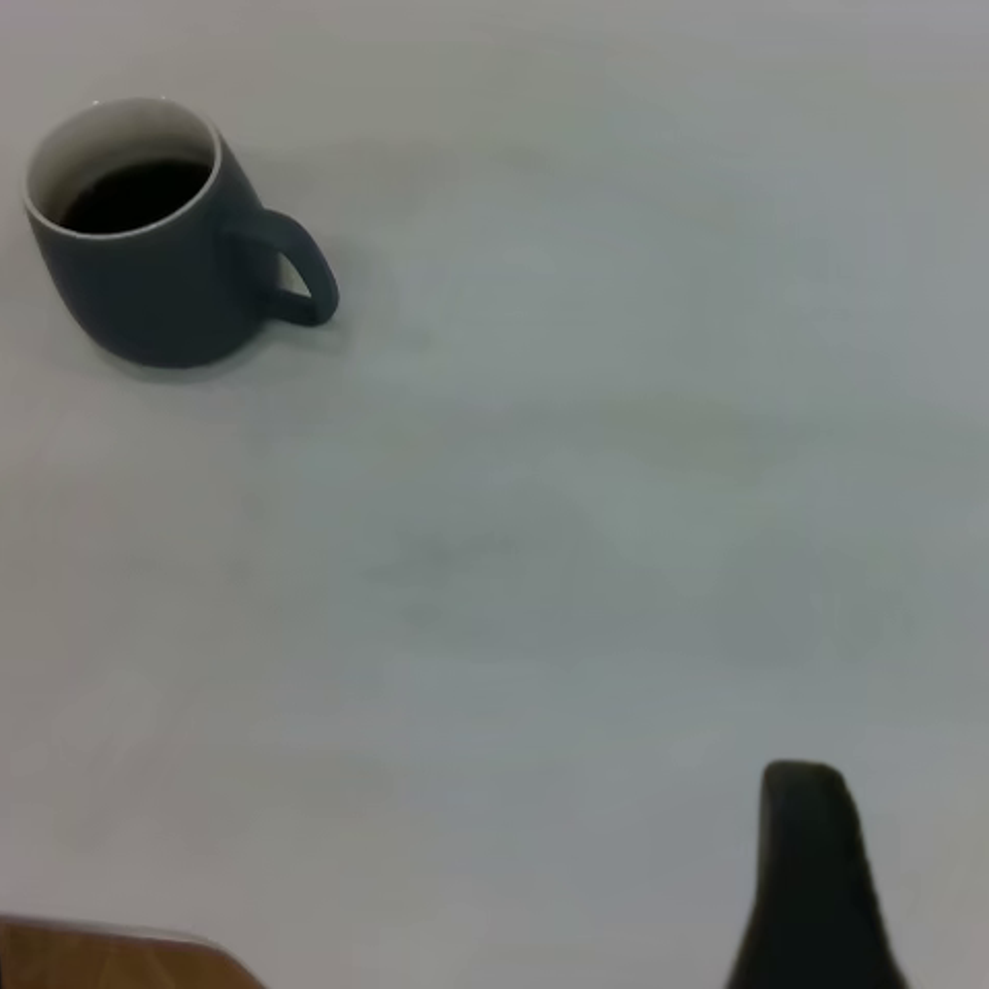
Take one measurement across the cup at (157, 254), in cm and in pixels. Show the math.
Physical size ≈ 10.0 cm
Edge pixels: (79, 324), (244, 178)
Apparent size = sqrt((244 - 79)^2 + (324 - 178)^2) = 220 px
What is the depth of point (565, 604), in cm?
51.6
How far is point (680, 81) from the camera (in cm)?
67.0
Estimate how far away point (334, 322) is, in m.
0.588
